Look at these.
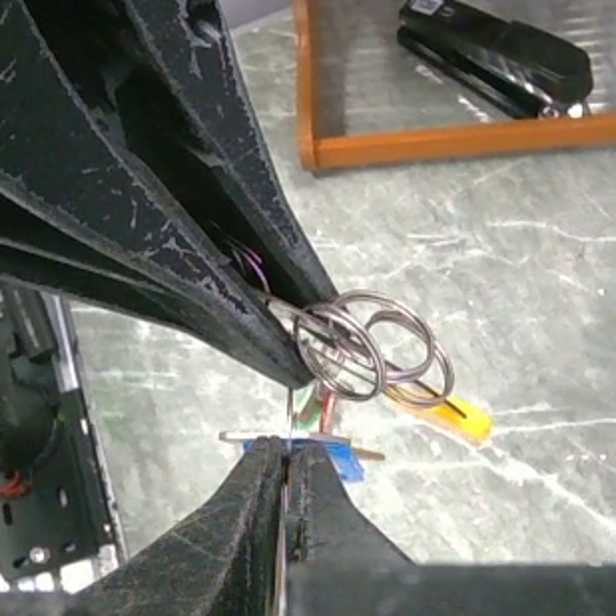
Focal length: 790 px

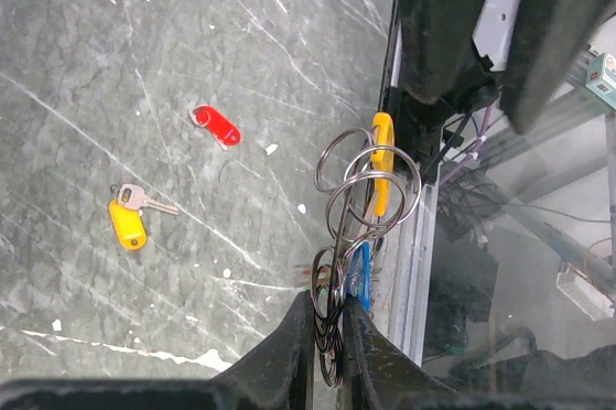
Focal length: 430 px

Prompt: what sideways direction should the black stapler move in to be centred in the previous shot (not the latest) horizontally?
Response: Left

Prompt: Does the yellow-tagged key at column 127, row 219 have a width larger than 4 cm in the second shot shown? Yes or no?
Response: No

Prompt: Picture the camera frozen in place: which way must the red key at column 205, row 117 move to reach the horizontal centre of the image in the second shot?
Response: Right

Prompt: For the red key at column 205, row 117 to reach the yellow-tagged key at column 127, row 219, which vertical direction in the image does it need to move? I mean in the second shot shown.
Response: Down

